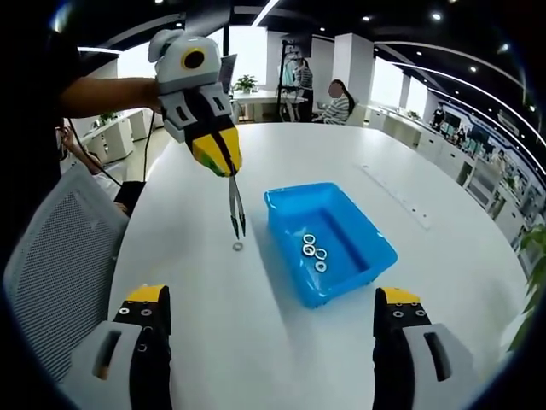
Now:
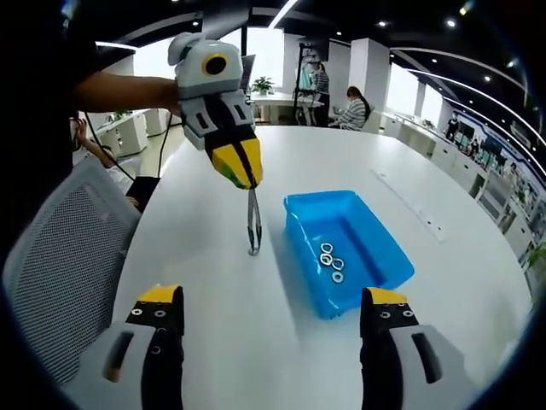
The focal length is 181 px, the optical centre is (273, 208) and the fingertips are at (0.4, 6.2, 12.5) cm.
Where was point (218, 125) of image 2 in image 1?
[198, 118]
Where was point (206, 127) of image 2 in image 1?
[185, 120]
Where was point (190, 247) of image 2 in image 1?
[177, 249]
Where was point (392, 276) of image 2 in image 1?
[375, 263]
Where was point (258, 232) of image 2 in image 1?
[242, 220]
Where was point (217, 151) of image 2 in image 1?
[197, 142]
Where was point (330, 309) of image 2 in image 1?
[315, 298]
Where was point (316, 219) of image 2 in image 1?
[298, 212]
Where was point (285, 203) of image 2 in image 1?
[266, 198]
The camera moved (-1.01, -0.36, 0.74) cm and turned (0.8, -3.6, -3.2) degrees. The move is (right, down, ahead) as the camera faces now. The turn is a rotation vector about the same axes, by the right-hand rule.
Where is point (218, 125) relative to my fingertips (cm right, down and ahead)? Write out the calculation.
Match in image 1: (198, 118)
Lens distortion: too large to triangulate
Depth by eye ≈ 16.9 cm
Right of the camera ≈ -5.8 cm
Down from the camera ≈ -8.7 cm
From the fingertips = (right, down, depth) - fingertips = (-5.8, -8.7, 16.9) - (0.4, 6.2, 12.5) = (-6.2, -14.9, 4.4) cm
Between the fingers? no
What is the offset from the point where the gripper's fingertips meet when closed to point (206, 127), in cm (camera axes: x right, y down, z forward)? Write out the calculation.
Match in image 1: (185, 120)
Lens distortion: too large to triangulate
Depth by eye ≈ 16.2 cm
Right of the camera ≈ -6.9 cm
Down from the camera ≈ -8.3 cm
From the fingertips = (right, down, depth) - fingertips = (-6.9, -8.3, 16.2) - (0.4, 6.2, 12.5) = (-7.3, -14.5, 3.7) cm
Between the fingers? no
